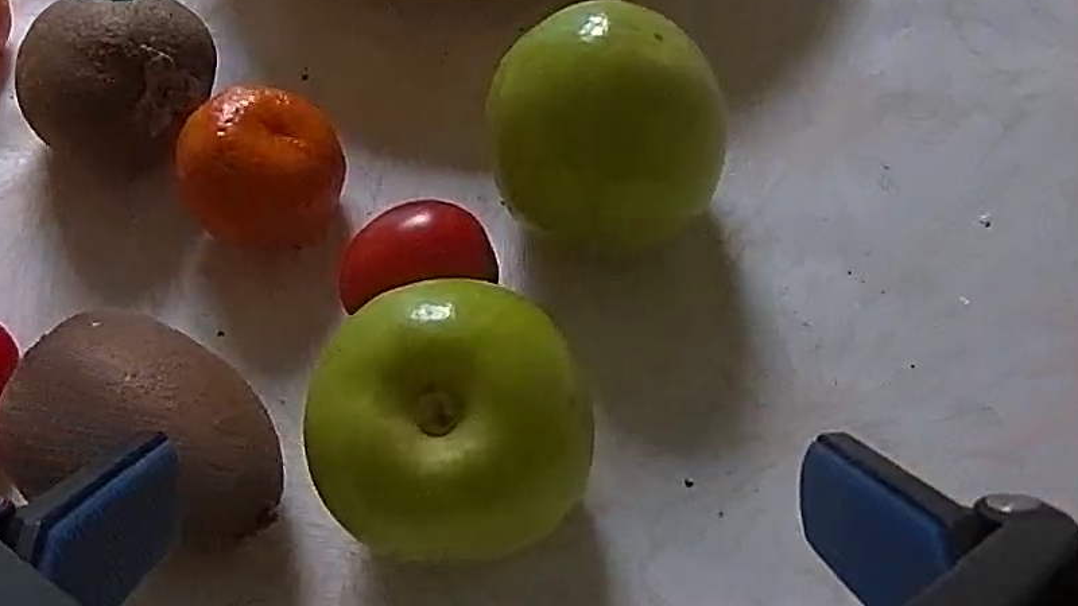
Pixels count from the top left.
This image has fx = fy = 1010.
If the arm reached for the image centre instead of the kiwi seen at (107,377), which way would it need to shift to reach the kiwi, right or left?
left
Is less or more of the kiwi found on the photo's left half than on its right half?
more
